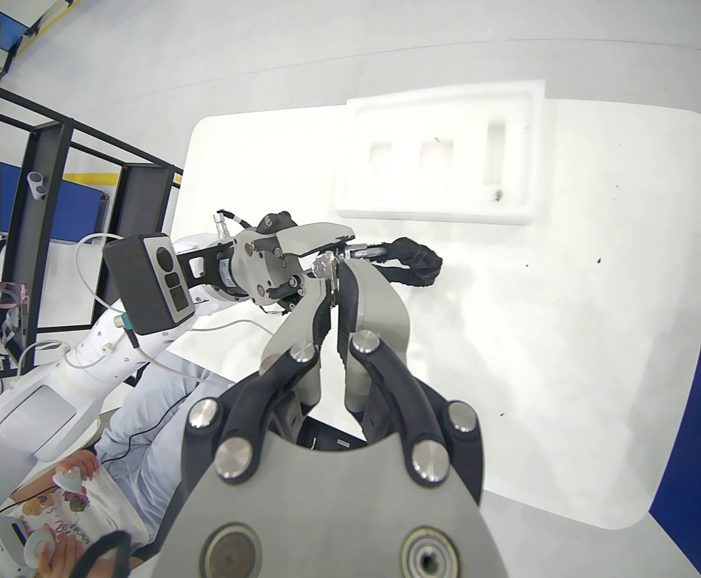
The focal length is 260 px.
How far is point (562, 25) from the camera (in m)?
0.86
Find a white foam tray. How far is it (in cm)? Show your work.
Location: (449, 153)
Endpoints: (347, 145), (540, 153)
Span in pixels = √((540 - 347)² + (153 - 145)²) = 193 px
True span ≈ 29.6 cm
Depth = focal length · true span / span in pixels = 260 · 29.6 / 193 = 39.9 cm
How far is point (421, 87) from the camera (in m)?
1.05
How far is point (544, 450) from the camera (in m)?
0.35
